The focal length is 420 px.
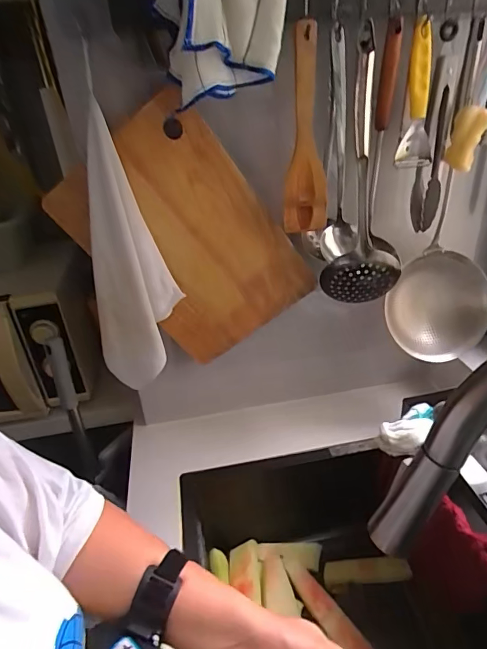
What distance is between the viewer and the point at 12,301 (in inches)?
28.48

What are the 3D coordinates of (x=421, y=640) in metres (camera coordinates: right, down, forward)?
(0.270, 0.478, 0.632)

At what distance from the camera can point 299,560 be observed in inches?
28.45

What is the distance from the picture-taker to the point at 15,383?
0.747m

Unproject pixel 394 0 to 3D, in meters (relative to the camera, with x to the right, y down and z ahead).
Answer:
(0.177, -0.379, 0.489)

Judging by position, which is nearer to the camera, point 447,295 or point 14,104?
point 447,295

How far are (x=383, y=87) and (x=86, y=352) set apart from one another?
0.761 m

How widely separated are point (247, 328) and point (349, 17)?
42.7 centimetres

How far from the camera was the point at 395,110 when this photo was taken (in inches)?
21.43

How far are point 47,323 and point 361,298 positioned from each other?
1.781ft

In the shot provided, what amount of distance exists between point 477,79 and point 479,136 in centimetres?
7.5

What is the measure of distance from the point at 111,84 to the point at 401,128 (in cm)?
38.9

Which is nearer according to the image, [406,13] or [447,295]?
[406,13]

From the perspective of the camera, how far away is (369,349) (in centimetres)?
87.8

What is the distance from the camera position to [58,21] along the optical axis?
1.637ft

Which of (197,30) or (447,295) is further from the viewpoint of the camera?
(447,295)

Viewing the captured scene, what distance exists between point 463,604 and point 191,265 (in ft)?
2.141

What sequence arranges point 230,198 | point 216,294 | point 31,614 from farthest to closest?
point 216,294 > point 230,198 > point 31,614

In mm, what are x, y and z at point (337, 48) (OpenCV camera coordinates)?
(116, -341, 515)

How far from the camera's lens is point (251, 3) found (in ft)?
1.467

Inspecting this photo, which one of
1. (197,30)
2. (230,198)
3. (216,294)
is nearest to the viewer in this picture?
(197,30)

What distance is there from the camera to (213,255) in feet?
2.072

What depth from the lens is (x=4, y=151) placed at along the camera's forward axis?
86.1cm
